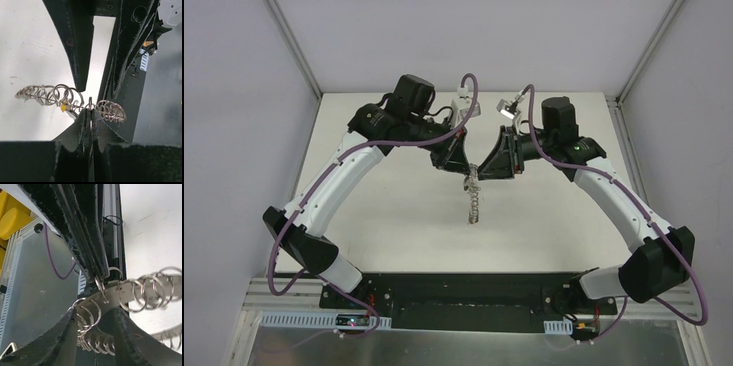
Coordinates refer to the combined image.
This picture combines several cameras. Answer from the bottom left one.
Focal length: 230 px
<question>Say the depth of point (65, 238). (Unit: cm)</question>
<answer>12.6 centimetres</answer>
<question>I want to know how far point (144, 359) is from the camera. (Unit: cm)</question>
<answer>7.0 centimetres</answer>
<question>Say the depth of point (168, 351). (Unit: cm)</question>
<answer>7.9 centimetres</answer>
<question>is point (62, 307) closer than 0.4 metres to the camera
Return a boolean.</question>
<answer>false</answer>
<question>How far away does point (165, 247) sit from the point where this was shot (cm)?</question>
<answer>50.4 centimetres</answer>
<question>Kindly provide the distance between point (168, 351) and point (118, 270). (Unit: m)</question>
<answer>0.465 metres</answer>
